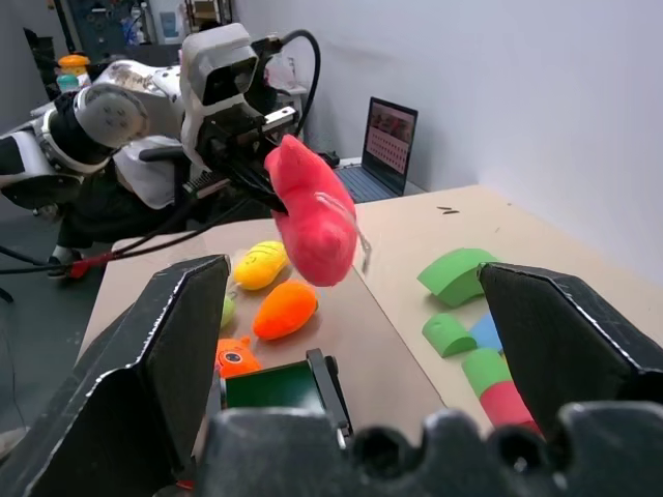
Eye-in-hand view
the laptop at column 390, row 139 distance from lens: 1147 millimetres.
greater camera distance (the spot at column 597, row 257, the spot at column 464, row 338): The spot at column 597, row 257.
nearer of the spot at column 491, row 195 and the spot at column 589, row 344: The spot at column 589, row 344.
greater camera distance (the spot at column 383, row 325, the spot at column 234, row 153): The spot at column 383, row 325.
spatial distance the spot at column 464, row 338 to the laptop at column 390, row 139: 793 millimetres.
